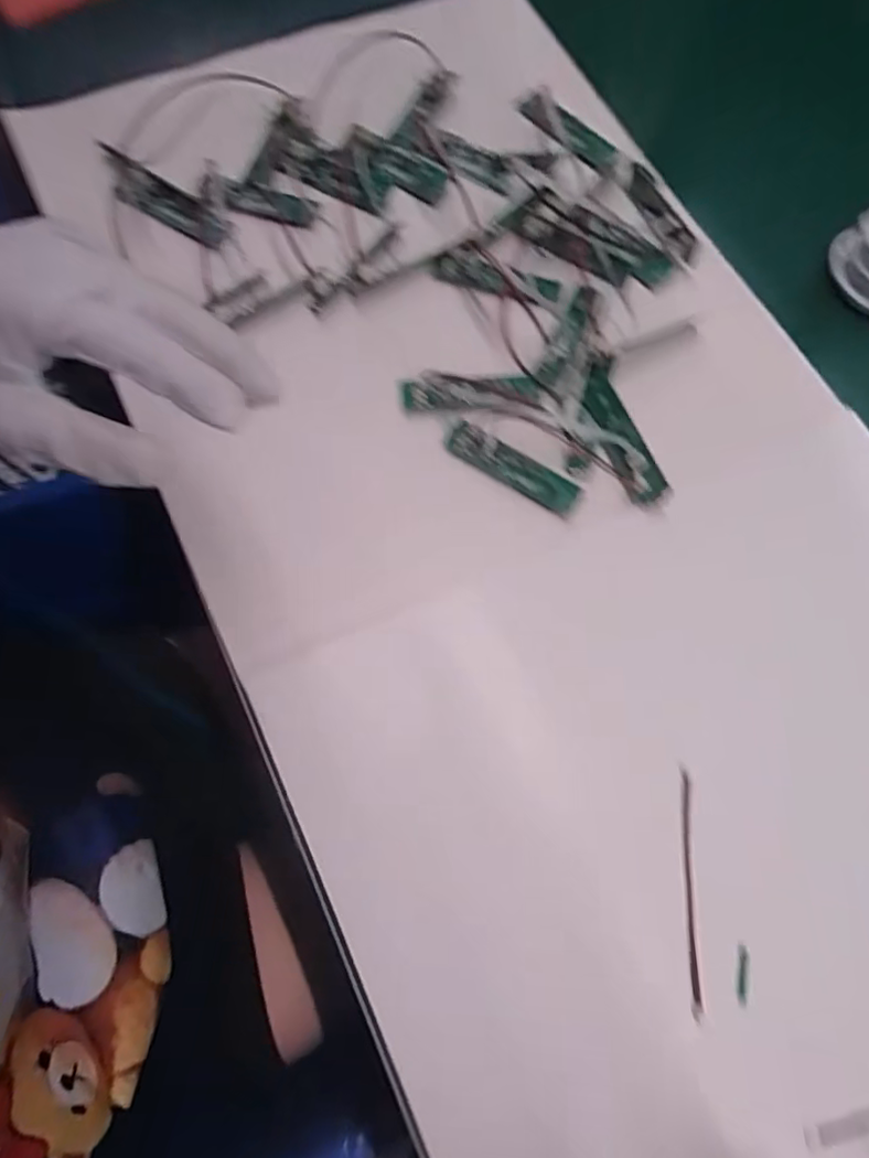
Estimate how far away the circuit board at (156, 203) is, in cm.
40.2
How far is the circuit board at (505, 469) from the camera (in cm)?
35.6
